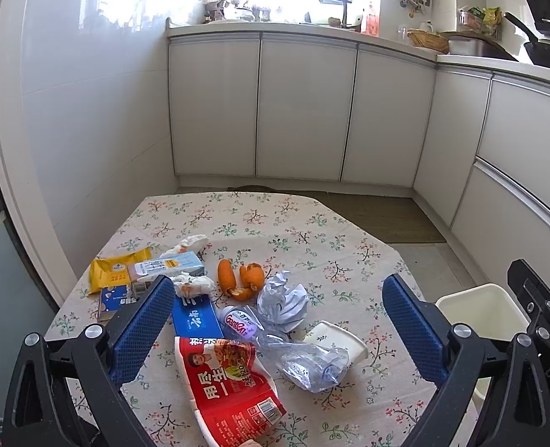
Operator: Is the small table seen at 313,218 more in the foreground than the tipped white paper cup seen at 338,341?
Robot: no
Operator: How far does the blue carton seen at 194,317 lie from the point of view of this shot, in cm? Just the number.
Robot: 29.8
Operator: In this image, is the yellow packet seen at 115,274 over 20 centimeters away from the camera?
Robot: yes
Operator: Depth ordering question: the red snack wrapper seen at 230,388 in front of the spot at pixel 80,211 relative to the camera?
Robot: yes
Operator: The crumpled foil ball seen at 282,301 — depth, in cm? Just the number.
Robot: 31.1
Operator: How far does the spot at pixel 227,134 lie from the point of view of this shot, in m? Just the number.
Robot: 1.065
